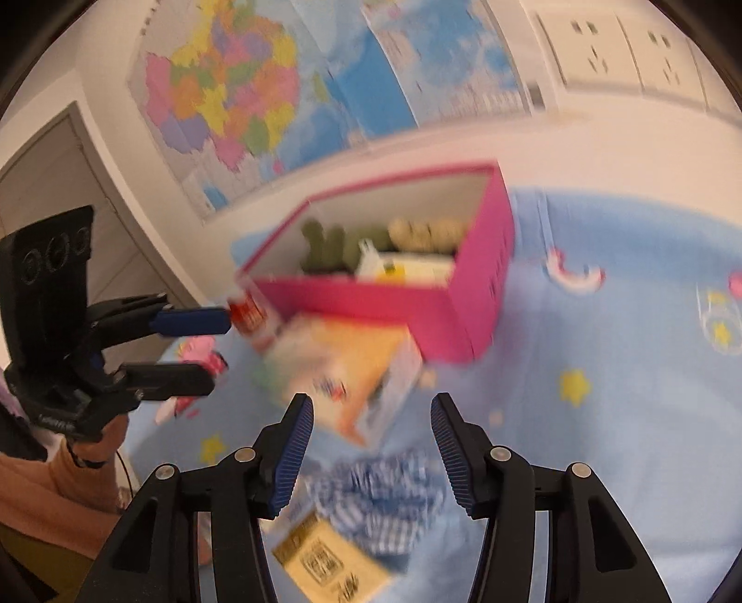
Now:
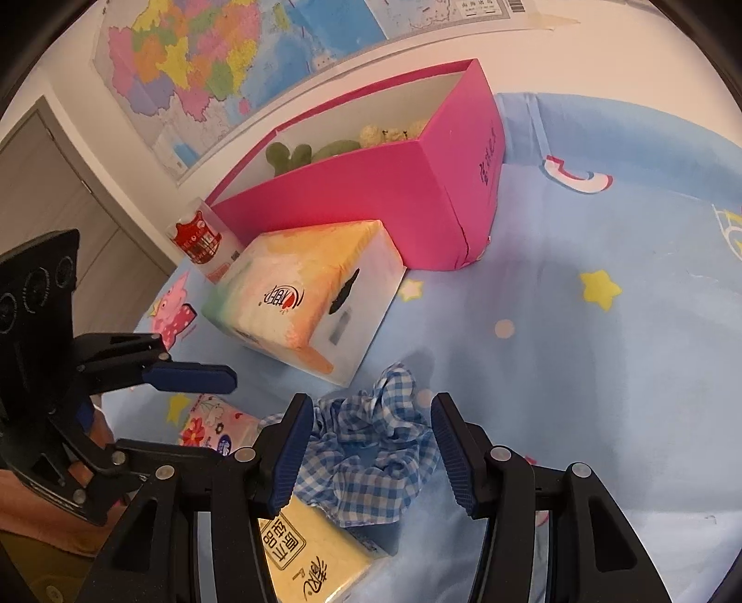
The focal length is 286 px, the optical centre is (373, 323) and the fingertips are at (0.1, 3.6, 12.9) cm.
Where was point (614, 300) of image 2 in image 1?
[584, 398]
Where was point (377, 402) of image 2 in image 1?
[399, 470]
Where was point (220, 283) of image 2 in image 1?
[267, 357]
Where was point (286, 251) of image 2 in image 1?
[328, 343]
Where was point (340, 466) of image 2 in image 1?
[372, 514]
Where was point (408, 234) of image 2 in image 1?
[427, 334]
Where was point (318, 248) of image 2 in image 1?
[356, 348]
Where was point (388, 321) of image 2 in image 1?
[408, 404]
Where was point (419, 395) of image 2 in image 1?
[431, 468]
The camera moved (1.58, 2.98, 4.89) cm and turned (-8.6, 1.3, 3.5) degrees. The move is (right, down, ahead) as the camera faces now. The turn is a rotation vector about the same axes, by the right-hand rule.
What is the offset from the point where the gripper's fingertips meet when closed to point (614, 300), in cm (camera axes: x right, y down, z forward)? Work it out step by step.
Same point in image 1: (584, 398)
Lens distortion: too large to triangulate
Depth ≈ 11.6 cm
Right of the camera ≈ 13.4 cm
Down from the camera ≈ -1.3 cm
Offset = (right, down, depth) - fingertips = (13.4, -1.3, 11.6) - (0.1, 3.6, 12.9) = (13.3, -4.9, -1.3) cm
Would the fingertips close on that exact spot? no
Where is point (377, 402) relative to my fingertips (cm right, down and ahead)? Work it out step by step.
Same point in image 1: (399, 470)
Lens distortion: too large to triangulate
Depth ≈ 12.1 cm
Right of the camera = (x - centre x) * depth / focal length = (377 - 373) * 12.1 / 286 = 0.2 cm
Down from the camera = (y - centre y) * depth / focal length = (402 - 323) * 12.1 / 286 = 3.3 cm
Offset = (right, down, depth) - fingertips = (0.2, 3.3, 12.1) - (0.1, 3.6, 12.9) = (0.1, -0.3, -0.8) cm
Would the fingertips close on that exact spot? yes
